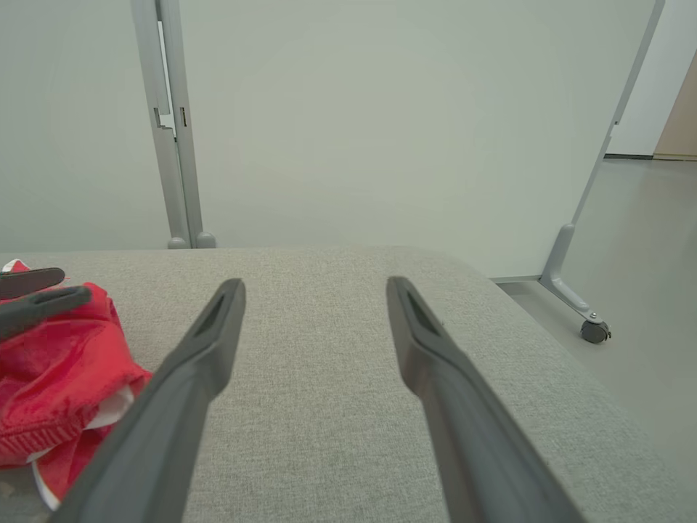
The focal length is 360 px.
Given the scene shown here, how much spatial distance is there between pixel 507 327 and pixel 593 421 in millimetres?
108

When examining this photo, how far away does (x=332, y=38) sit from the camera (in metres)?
0.634

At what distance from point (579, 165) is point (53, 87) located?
43.75 inches

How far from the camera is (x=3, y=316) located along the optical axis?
0.141 meters

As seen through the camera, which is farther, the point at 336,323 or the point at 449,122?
the point at 449,122

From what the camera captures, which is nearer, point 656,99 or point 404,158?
point 404,158

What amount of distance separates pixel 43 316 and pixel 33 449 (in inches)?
2.52

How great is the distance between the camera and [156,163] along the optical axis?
638mm

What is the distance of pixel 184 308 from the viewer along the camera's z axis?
0.316 meters

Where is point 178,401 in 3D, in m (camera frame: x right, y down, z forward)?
(-0.032, 0.027, 0.064)

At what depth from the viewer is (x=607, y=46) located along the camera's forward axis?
30.61 inches

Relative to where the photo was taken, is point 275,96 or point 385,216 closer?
point 275,96

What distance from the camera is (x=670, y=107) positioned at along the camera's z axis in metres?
2.732

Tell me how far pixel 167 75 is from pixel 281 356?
573 mm

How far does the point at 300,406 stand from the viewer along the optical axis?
24.5 centimetres

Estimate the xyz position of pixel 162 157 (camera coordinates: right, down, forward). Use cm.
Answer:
(-35.3, -20.0, 63.9)

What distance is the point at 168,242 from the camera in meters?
0.717
